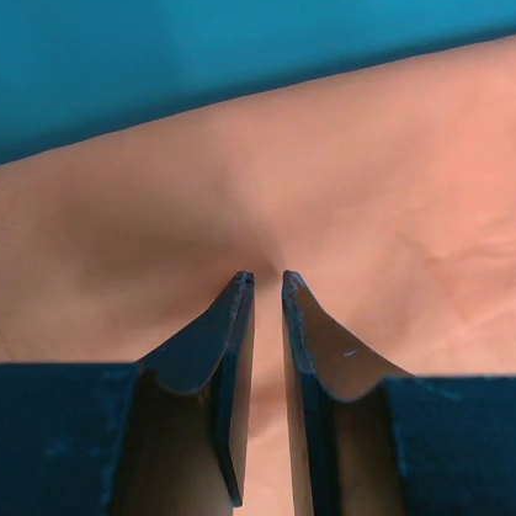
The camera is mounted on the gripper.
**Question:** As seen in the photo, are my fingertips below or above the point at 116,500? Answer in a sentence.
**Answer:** In the photo, the fingertips are above the point at 116,500.

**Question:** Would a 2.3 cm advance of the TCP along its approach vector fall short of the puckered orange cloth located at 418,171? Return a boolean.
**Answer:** True

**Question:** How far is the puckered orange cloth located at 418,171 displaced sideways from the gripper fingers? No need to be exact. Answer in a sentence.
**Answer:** With respect to the gripper tips, the lateral displacement of the puckered orange cloth located at 418,171 is 6 cm right.

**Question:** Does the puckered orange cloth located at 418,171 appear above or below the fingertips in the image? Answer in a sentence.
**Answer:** The puckered orange cloth located at 418,171 appears above the fingertips in the image.

